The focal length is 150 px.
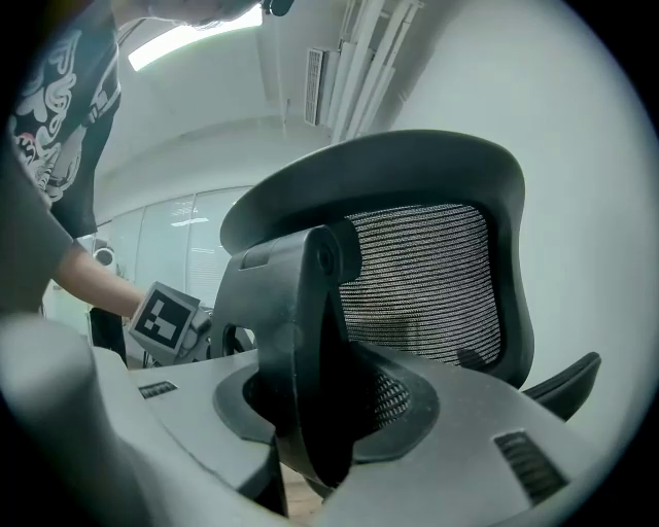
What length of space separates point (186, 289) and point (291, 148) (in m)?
2.307

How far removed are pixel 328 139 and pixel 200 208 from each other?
80.96 inches

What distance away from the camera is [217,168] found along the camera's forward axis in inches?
66.75

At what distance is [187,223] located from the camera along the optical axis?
1.553 metres

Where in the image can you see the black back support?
[300, 341]

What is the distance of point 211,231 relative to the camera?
1602 mm

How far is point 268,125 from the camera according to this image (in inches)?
73.10

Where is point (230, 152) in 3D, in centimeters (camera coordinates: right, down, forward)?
(-145.0, -157.2, 174.2)

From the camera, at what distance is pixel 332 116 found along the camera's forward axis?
1.353m

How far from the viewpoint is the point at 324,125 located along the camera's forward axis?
1481 mm

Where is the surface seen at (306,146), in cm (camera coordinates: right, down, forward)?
(-34.7, -165.0, 192.1)

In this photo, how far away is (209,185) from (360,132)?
80.39 inches

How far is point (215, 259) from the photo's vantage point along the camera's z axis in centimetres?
157.2

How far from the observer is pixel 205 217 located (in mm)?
1606

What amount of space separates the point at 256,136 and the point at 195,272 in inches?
82.29
